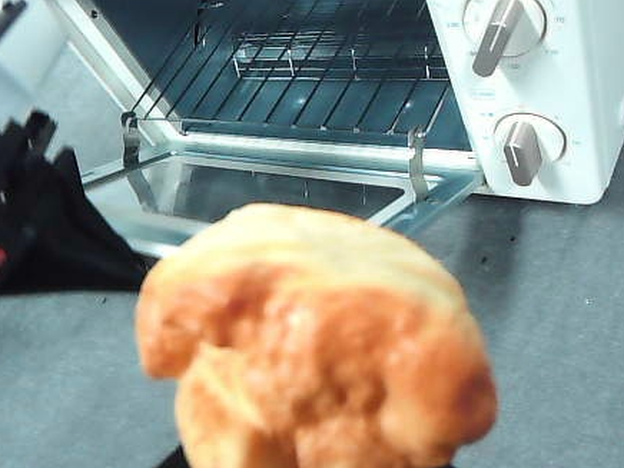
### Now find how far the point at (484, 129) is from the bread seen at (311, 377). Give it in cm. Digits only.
29.9

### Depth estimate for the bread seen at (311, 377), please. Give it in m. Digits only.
0.077

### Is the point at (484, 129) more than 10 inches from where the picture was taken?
Yes.

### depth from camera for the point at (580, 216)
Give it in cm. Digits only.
39.4

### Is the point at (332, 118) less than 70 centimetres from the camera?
Yes.

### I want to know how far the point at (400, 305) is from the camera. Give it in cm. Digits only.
8.1

